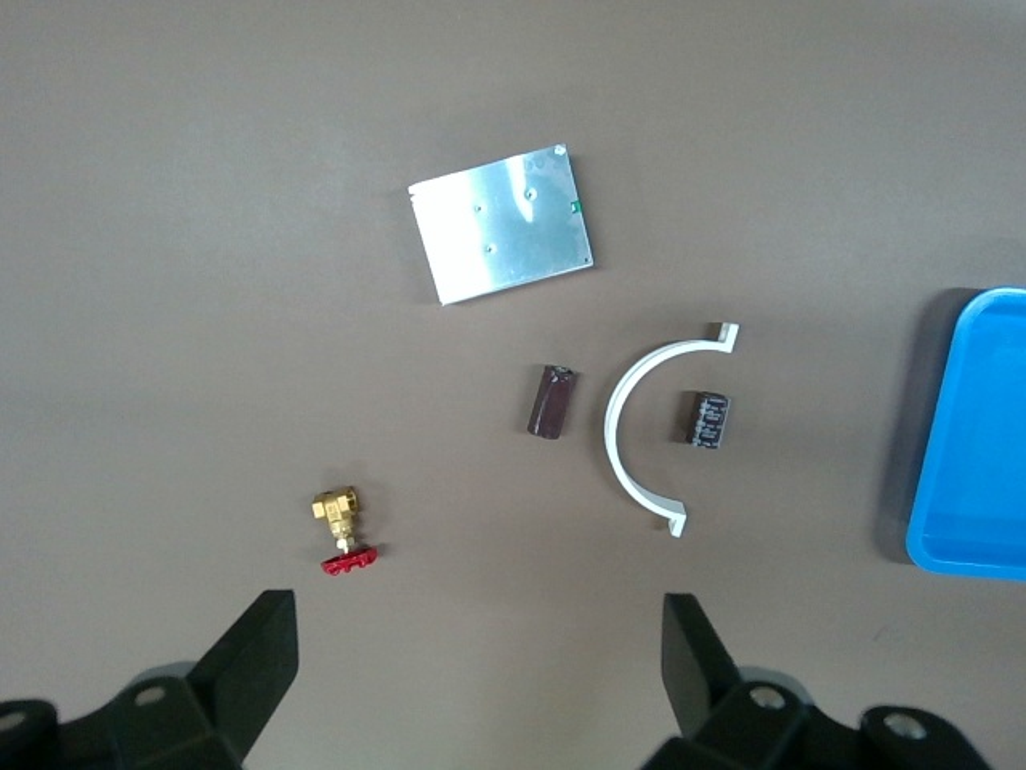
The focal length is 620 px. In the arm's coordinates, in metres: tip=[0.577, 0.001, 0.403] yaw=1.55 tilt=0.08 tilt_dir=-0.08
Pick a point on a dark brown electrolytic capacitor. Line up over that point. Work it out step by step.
Dark brown electrolytic capacitor: at (557, 377)
Spot straight below the gripper: (508, 384)
Offset right in the picture ~ 0.042 m
Offset up in the picture ~ 0.010 m
Picture right, in the arm's axes = (cos(yaw), sin(yaw)) = (cos(1.55), sin(1.55)) = (0.021, 1.000)
Picture up, in the arm's axes = (-sin(yaw), cos(yaw)) = (-1.000, 0.021)
Move = offset right * picture right + offset up * picture up = 0.042 * (0.021, 1.000) + 0.010 * (-1.000, 0.021) = (-0.009, 0.042) m
Goal = tip + move = (0.577, 0.001) + (-0.009, 0.042) = (0.568, 0.043) m
Distance to move = sqrt((-0.009)**2 + 0.042**2) = 0.043 m
Lined up to begin with (within 0.02 m)? 0.043 >= 0.02, so no
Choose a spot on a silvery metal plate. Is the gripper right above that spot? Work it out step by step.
Silvery metal plate: at (500, 223)
Spot straight below the gripper: (508, 384)
Offset right in the picture ~ -0.003 m
Offset up in the picture ~ 0.139 m
Picture right, in the arm's axes = (cos(yaw), sin(yaw)) = (cos(1.55), sin(1.55)) = (0.021, 1.000)
Picture up, in the arm's axes = (-sin(yaw), cos(yaw)) = (-1.000, 0.021)
Move = offset right * picture right + offset up * picture up = -0.003 * (0.021, 1.000) + 0.139 * (-1.000, 0.021) = (-0.139, 0.000) m
Goal = tip + move = (0.577, 0.001) + (-0.139, 0.000) = (0.438, 0.001) m
Distance to move = sqrt((-0.139)**2 + 0.000**2) = 0.139 m
Lined up (within 0.02 m)? 0.139 >= 0.02, so no
